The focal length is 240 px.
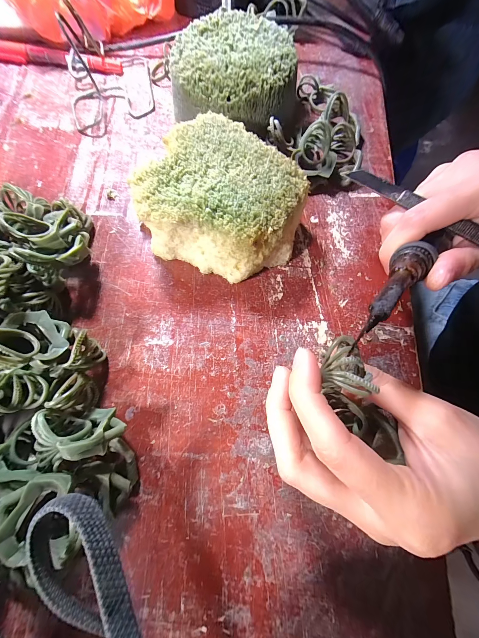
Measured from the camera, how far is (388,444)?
0.379 ft

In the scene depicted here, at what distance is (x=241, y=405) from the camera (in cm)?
15.7

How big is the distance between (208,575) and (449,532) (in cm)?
12.1

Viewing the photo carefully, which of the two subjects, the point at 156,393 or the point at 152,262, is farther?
the point at 152,262

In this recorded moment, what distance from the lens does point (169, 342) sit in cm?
16.9

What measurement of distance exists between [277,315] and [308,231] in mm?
77

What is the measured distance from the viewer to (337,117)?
0.735 feet

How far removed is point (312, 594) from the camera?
0.130 m

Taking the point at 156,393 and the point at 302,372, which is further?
the point at 156,393

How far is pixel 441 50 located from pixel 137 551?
0.741 m

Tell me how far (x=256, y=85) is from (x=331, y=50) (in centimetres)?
15.9

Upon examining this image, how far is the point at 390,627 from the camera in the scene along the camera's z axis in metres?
0.126

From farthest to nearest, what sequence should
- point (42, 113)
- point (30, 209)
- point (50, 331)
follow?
point (42, 113) > point (30, 209) > point (50, 331)

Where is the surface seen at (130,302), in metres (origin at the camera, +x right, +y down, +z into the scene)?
(-0.080, -0.012, 0.177)

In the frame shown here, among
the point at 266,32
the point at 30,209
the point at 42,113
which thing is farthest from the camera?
the point at 42,113

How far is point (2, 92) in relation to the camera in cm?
23.5

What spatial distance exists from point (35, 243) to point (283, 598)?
249 millimetres

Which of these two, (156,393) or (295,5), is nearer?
(156,393)

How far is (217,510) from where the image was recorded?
14.0cm

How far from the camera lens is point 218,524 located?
138mm

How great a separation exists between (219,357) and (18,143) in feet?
0.879

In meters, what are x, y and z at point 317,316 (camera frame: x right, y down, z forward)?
(0.056, -0.002, 0.175)

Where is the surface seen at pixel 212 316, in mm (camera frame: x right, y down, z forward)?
(-20, -2, 174)
